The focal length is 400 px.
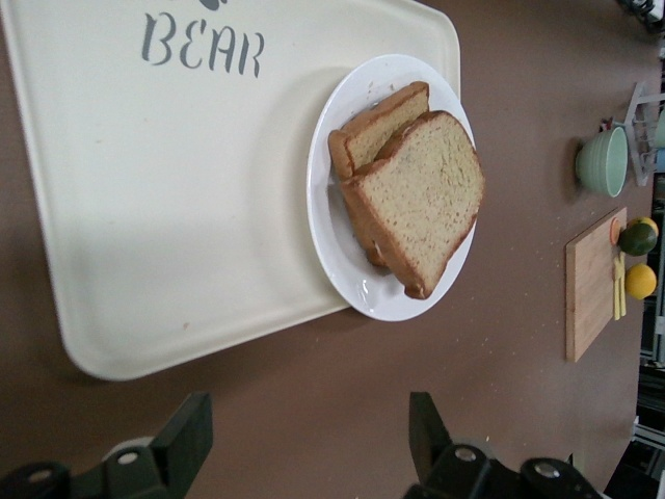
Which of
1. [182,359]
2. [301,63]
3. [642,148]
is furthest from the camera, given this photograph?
[642,148]

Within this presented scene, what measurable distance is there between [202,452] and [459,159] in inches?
11.82

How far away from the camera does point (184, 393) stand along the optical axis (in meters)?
0.271

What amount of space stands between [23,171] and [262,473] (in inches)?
10.47

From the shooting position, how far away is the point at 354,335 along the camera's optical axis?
37.6 centimetres

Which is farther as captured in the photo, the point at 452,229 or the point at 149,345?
the point at 452,229

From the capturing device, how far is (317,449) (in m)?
0.356

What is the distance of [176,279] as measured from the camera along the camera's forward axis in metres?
0.260

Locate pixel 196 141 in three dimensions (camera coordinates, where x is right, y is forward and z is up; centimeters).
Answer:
(-9.0, 26.1, 7.3)

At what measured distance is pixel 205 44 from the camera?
0.851ft

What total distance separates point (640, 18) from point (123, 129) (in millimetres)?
1114

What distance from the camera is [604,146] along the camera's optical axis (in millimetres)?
659

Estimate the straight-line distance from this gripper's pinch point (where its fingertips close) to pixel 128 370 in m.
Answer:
0.141

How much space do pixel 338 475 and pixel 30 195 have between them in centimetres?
33.5

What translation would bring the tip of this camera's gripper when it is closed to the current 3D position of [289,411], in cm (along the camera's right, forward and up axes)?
(-2.8, 16.8, -6.8)

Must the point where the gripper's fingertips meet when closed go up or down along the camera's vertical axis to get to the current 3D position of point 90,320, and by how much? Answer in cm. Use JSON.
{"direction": "up", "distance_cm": 2.4}

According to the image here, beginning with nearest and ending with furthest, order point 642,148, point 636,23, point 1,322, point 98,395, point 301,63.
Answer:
point 1,322 → point 98,395 → point 301,63 → point 636,23 → point 642,148

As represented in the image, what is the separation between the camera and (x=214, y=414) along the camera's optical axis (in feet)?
0.943

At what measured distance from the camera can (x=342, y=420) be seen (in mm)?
374

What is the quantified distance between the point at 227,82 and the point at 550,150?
54.7 centimetres

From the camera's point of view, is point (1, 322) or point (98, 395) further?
point (98, 395)

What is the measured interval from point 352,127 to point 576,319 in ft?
2.196

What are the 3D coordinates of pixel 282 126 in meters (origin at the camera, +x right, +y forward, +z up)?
(-0.040, 0.303, 0.096)

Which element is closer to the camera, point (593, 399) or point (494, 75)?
point (494, 75)

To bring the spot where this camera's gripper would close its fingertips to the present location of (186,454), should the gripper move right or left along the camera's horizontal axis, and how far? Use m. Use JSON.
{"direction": "left", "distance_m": 0.038}

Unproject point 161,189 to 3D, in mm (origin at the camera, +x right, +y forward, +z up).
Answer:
(-108, 249, 40)

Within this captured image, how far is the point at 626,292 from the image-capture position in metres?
1.028
